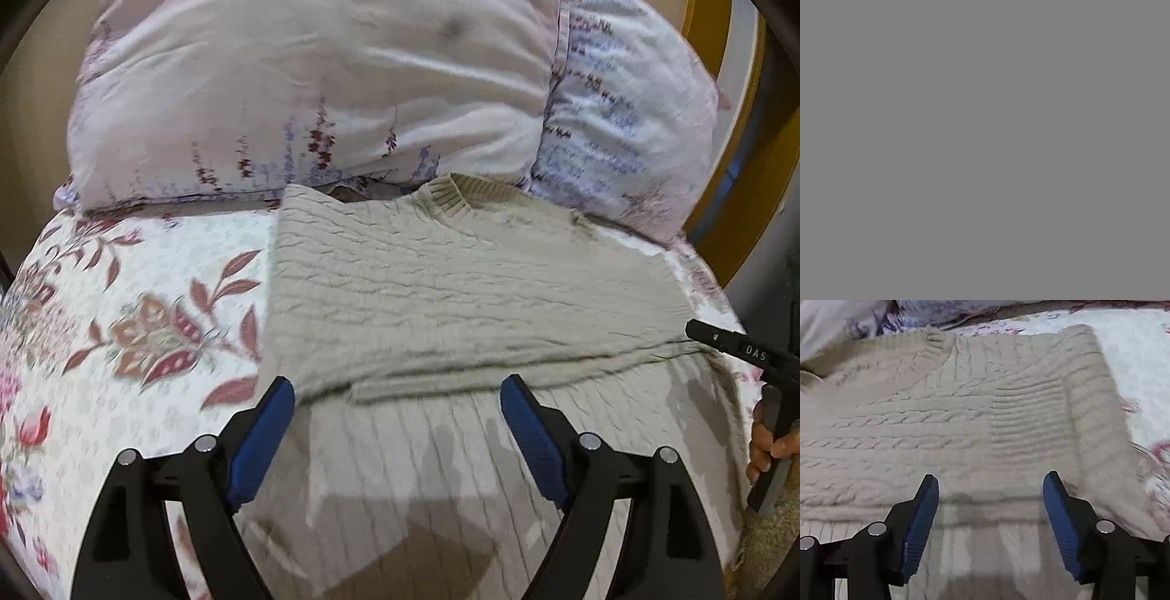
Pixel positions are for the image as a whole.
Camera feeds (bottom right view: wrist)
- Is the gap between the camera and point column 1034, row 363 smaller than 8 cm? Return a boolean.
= False
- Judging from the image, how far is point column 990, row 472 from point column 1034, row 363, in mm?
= 97
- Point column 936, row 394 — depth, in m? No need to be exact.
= 0.20
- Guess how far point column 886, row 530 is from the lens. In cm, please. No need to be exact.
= 8
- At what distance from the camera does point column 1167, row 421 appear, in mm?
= 153
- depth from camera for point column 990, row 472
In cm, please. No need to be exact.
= 16
